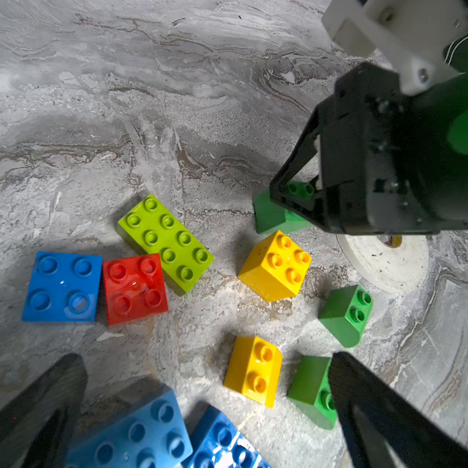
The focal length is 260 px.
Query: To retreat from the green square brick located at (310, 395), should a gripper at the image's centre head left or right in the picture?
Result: left
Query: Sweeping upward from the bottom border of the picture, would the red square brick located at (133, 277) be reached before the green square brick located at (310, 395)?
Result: no
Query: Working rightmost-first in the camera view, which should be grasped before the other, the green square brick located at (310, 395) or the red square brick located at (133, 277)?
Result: the green square brick
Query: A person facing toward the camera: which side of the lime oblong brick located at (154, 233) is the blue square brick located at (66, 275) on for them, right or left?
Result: right
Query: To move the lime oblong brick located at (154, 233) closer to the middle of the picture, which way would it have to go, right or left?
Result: right
